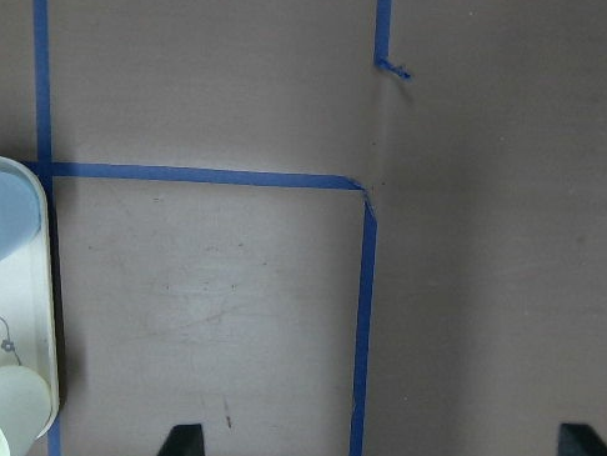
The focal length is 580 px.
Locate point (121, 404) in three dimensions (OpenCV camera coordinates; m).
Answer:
(-0.144, 0.140, 0.470)

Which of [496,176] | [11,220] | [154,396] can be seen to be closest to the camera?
[11,220]

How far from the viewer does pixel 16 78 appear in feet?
1.406

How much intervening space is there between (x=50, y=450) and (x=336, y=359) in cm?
24.3

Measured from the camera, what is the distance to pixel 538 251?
0.430 metres

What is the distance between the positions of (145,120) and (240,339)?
179mm

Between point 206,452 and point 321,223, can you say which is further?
point 206,452

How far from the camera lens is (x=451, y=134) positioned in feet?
1.371

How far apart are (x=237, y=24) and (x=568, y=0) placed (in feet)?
0.769

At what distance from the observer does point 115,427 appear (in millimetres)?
474

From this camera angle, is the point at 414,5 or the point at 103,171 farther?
the point at 103,171

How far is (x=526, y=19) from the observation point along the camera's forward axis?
40.1 centimetres

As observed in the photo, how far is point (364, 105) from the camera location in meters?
0.418

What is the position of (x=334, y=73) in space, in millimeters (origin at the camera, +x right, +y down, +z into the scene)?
(22, -111, 415)

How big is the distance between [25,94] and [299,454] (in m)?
0.343

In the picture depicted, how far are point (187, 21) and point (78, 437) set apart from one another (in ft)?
1.099

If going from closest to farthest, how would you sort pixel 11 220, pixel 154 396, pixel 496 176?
pixel 11 220 → pixel 496 176 → pixel 154 396

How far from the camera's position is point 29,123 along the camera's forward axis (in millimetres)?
434

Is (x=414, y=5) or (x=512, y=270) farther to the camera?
(x=512, y=270)

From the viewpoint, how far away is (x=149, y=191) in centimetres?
43.8

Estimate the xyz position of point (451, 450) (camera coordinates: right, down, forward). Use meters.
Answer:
(0.120, 0.180, 0.462)

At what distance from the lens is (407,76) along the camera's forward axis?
410mm

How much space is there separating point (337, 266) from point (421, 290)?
67mm
